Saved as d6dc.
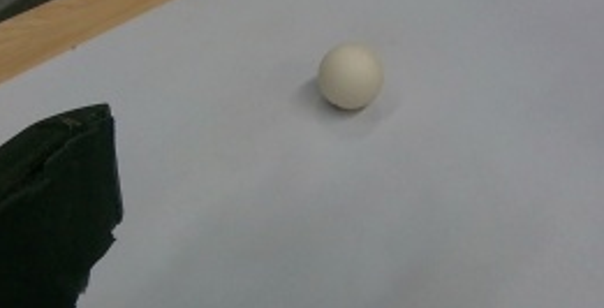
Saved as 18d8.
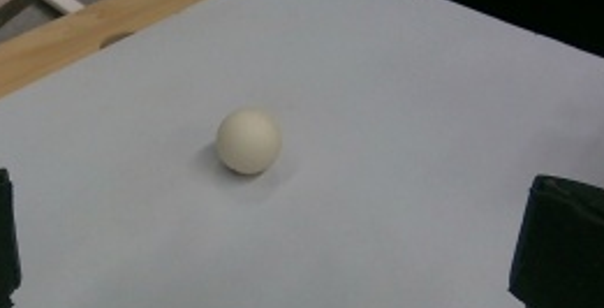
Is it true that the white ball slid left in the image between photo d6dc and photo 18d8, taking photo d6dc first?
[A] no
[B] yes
B
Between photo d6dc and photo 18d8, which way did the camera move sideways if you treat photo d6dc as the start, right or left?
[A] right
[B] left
A
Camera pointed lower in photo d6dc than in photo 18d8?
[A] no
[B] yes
B
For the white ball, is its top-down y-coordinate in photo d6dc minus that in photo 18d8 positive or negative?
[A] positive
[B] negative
B
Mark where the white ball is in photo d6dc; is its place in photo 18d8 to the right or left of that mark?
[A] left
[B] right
A
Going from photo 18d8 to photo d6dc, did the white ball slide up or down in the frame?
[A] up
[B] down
A
